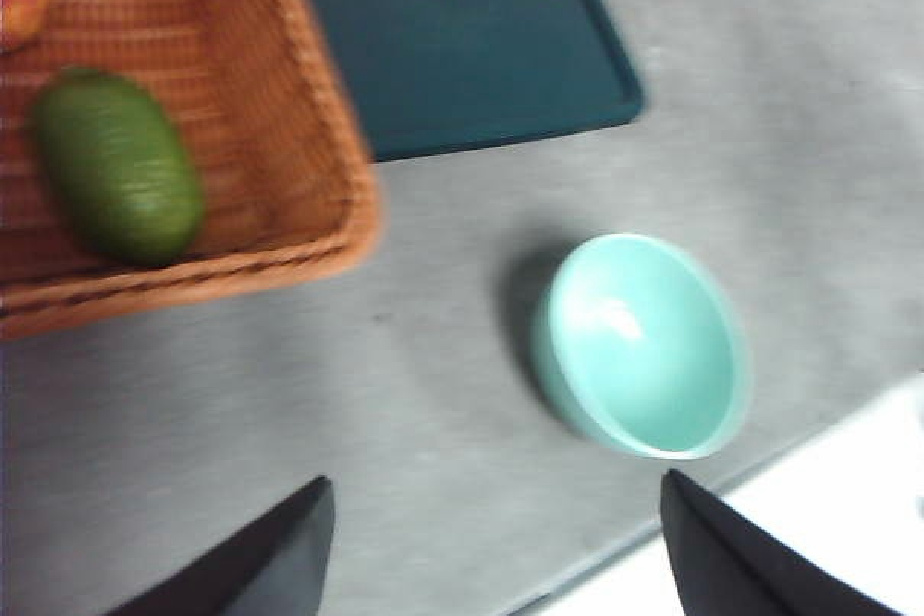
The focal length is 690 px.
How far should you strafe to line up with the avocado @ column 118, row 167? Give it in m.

left 0.141

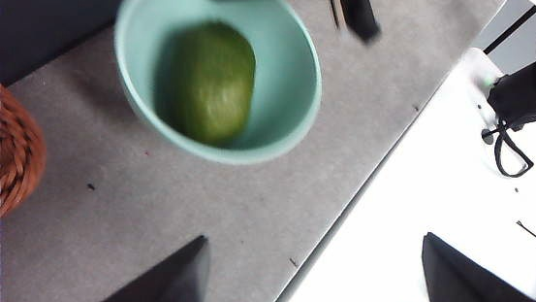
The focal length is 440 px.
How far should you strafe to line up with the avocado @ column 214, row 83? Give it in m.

left 0.065

